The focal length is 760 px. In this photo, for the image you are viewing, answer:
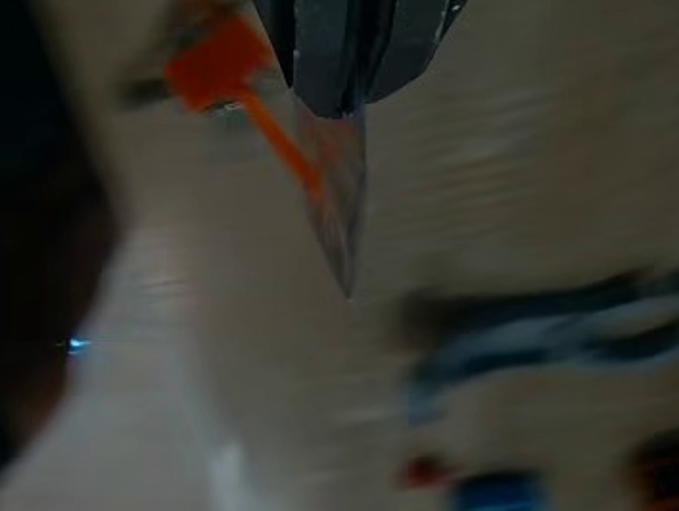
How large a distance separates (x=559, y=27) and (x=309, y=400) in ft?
0.789

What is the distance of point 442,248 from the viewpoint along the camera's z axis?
0.969ft

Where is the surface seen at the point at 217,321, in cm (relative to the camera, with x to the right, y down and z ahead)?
(-5.2, 2.8, 32.6)

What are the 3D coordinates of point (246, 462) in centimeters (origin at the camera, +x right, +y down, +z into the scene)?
(-5.6, 12.1, 45.7)

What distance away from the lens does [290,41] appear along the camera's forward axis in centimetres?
8.6

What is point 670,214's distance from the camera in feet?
0.959

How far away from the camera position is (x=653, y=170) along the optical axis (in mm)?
271

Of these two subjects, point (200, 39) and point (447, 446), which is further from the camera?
point (447, 446)

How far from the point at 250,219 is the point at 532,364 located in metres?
0.160

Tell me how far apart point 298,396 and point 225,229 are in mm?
139

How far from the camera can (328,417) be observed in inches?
16.26

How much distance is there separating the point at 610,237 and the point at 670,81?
0.079m

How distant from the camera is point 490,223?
0.286 meters

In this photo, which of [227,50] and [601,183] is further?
[601,183]

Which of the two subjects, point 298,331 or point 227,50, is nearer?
point 227,50

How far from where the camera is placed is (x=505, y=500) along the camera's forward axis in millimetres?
504

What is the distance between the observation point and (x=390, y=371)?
37.2cm
